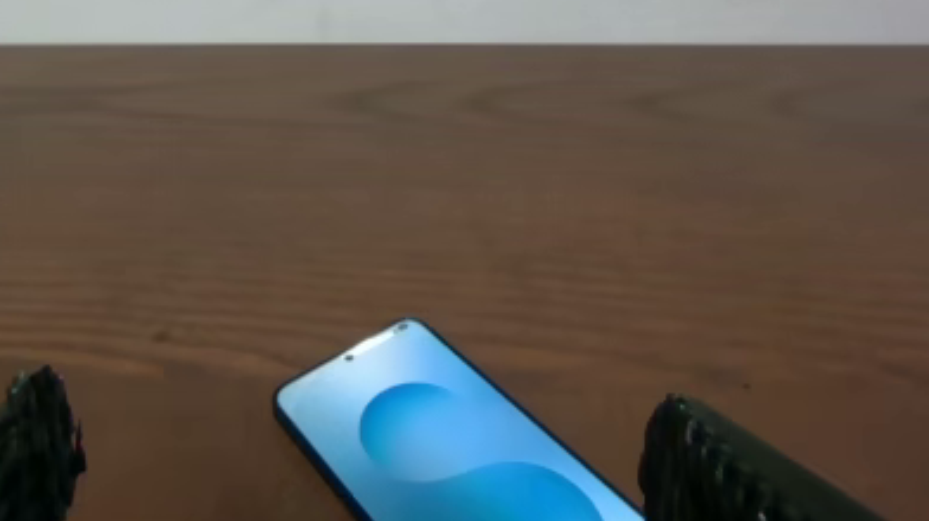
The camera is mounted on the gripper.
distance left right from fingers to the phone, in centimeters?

right: 4 centimeters

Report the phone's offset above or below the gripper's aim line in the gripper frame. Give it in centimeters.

down: 15 centimeters

